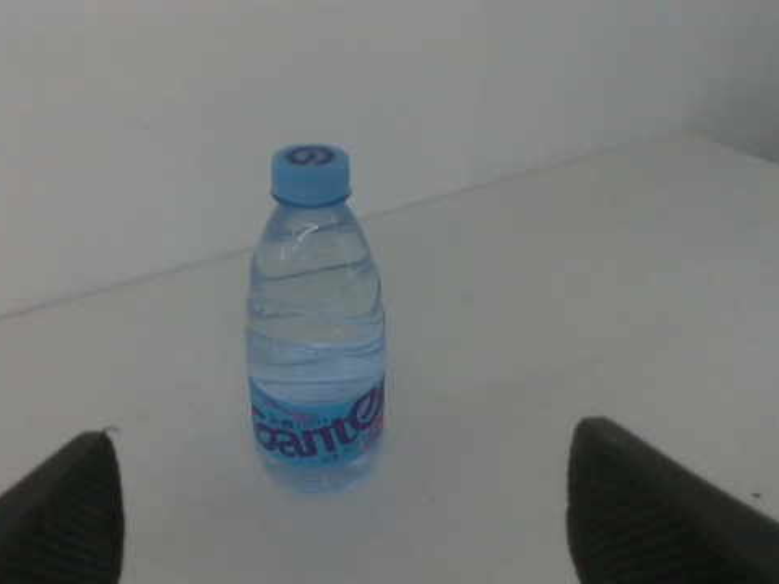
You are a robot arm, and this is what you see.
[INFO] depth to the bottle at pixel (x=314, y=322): 30 cm
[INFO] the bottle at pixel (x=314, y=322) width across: 6 cm
